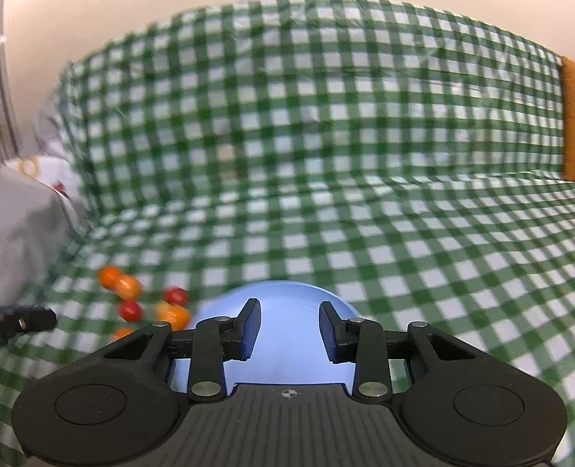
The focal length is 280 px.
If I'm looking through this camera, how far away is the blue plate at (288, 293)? 13.5 in
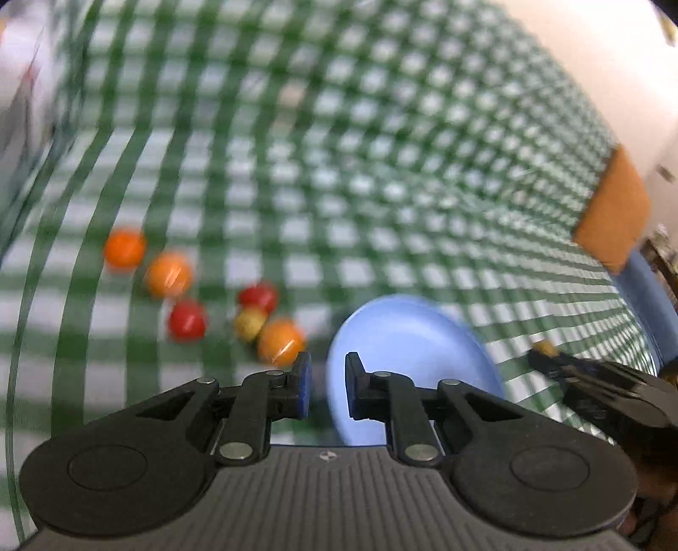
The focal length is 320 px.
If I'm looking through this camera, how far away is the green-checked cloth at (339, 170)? 18.5 in
